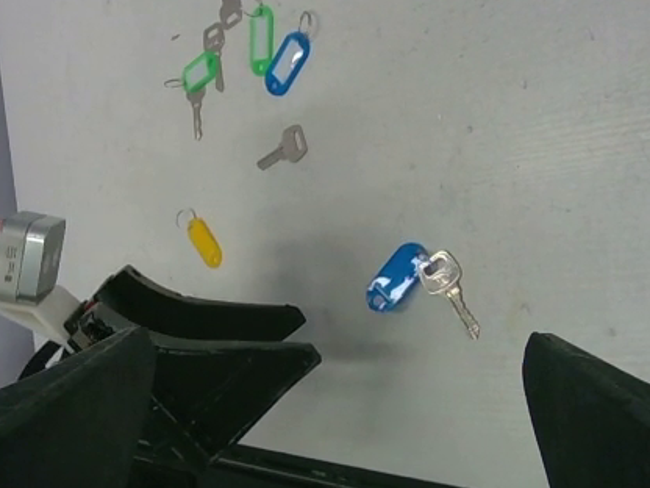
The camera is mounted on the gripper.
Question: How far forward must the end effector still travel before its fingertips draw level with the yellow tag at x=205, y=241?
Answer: 259 millimeters

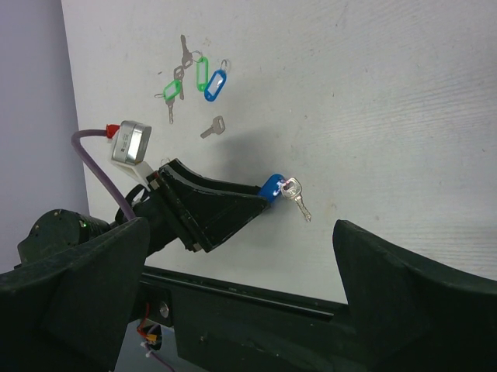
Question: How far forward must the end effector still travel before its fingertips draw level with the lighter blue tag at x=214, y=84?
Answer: 300 millimeters

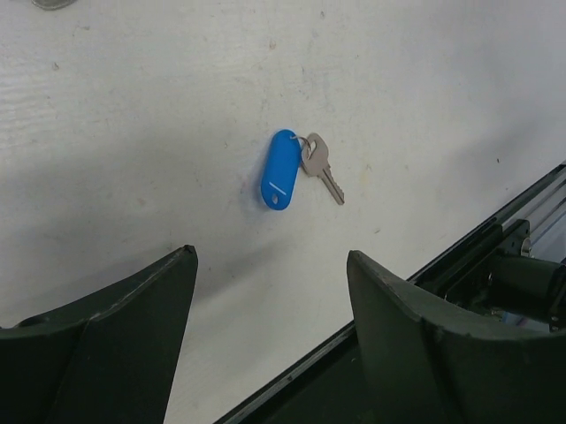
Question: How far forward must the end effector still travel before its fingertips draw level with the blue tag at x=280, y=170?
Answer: 58 millimeters

